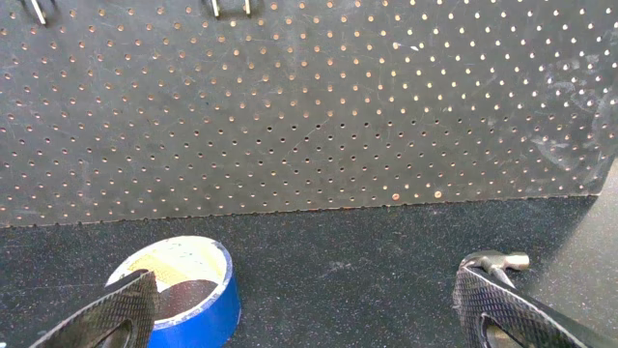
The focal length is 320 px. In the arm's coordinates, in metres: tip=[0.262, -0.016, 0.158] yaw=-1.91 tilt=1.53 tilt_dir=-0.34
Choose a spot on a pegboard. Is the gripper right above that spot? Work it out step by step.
Pegboard: pixel (314, 104)
Spot straight below the gripper: below the picture
Error right in the picture: about 0.001 m
Error up in the picture: about 0.240 m
Picture right, in the arm's axes = (cos(yaw), sin(yaw)) = (cos(-1.91), sin(-1.91)) = (-0.333, -0.943)
Picture up, in the arm's axes = (-sin(yaw), cos(yaw)) = (0.943, -0.333)
Move = error right * picture right + error up * picture up = 0.001 * (-0.333, -0.943) + 0.240 * (0.943, -0.333) = (0.226, -0.081) m
Target = tip + move = (0.262, -0.016) + (0.226, -0.081) = (0.488, -0.097) m
Length of the move = sqrt(0.226^2 + (-0.081)^2) = 0.240 m
Lined up (within 0.02 m)? 0.240 >= 0.02, so no
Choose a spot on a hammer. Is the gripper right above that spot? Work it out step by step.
Hammer: pixel (492, 259)
Spot straight below the gripper: below the picture
Error right in the picture: about 0.161 m
Error up in the picture: about 0.139 m
Picture right, in the arm's axes = (cos(yaw), sin(yaw)) = (cos(-1.91), sin(-1.91)) = (-0.333, -0.943)
Picture up, in the arm's axes = (-sin(yaw), cos(yaw)) = (0.943, -0.333)
Move = error right * picture right + error up * picture up = 0.161 * (-0.333, -0.943) + 0.139 * (0.943, -0.333) = (0.077, -0.198) m
Target = tip + move = (0.262, -0.016) + (0.077, -0.198) = (0.339, -0.214) m
Length of the move = sqrt(0.077^2 + (-0.198)^2) = 0.212 m
Lined up (within 0.02 m)? 0.212 >= 0.02, so no
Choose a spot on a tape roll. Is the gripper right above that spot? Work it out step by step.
Tape roll: pixel (187, 260)
Spot straight below the gripper: below the picture
Error right in the picture: about -0.113 m
Error up in the picture: about 0.135 m
Picture right, in the arm's axes = (cos(yaw), sin(yaw)) = (cos(-1.91), sin(-1.91)) = (-0.333, -0.943)
Picture up, in the arm's axes = (-sin(yaw), cos(yaw)) = (0.943, -0.333)
Move = error right * picture right + error up * picture up = -0.113 * (-0.333, -0.943) + 0.135 * (0.943, -0.333) = (0.165, 0.062) m
Target = tip + move = (0.262, -0.016) + (0.165, 0.062) = (0.427, 0.046) m
Length of the move = sqrt(0.165^2 + 0.062^2) = 0.176 m
Lined up (within 0.02 m)? 0.176 >= 0.02, so no
